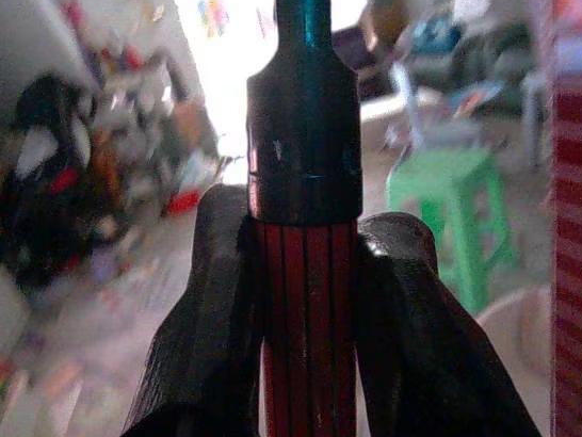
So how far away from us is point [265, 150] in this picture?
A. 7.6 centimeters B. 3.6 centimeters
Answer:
A. 7.6 centimeters
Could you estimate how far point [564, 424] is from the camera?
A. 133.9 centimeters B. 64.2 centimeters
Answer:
B. 64.2 centimeters
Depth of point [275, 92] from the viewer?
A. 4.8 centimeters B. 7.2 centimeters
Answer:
B. 7.2 centimeters
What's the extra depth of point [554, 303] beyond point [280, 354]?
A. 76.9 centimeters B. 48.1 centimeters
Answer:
B. 48.1 centimeters
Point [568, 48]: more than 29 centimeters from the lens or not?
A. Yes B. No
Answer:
A. Yes
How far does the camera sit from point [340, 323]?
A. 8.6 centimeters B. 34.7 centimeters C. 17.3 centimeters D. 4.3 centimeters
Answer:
A. 8.6 centimeters
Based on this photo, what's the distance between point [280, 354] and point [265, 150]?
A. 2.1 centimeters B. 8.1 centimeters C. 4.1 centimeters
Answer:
C. 4.1 centimeters
